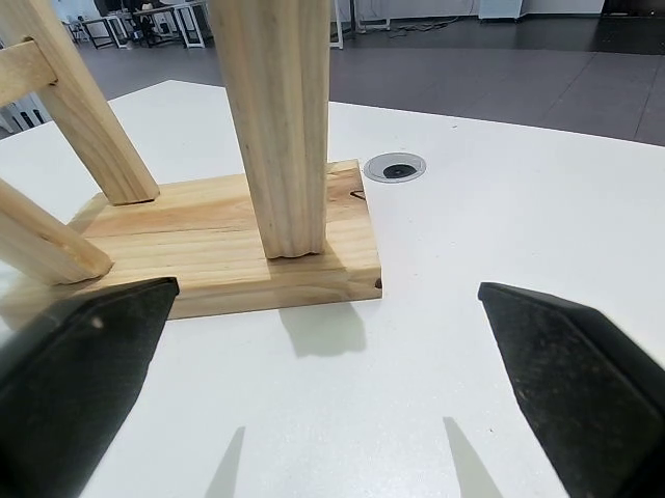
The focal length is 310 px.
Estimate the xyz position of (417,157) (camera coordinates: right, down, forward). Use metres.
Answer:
(0.085, -0.109, 0.313)

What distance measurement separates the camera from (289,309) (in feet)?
0.62

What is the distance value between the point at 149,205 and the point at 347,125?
0.25 m

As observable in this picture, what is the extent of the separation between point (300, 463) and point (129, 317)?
0.10 metres

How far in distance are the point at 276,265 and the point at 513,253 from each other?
150mm

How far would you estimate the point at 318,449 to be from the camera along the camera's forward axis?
134 mm

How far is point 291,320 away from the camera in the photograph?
0.18 m

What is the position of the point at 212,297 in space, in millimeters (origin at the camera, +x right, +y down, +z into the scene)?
(-69, 18, 184)

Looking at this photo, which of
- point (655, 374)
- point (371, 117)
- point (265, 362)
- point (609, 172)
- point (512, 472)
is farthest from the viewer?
point (371, 117)

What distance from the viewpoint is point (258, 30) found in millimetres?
107

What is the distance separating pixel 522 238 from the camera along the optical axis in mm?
212

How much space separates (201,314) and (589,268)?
23.4 centimetres

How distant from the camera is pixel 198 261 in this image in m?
0.20

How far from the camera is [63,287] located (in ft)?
0.64

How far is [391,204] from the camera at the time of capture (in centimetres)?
25.7

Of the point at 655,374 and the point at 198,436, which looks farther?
the point at 198,436

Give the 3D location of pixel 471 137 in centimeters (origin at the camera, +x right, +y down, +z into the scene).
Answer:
(14.7, -13.7, 33.3)

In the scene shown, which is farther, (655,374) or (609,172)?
(609,172)

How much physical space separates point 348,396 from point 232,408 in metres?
0.06

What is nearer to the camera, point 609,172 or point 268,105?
point 268,105

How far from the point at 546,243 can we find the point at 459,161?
0.412 ft

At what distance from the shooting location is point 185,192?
27.0 cm

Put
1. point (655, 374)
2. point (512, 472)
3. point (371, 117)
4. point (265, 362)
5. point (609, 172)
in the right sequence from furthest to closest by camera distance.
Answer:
1. point (371, 117)
2. point (609, 172)
3. point (265, 362)
4. point (512, 472)
5. point (655, 374)
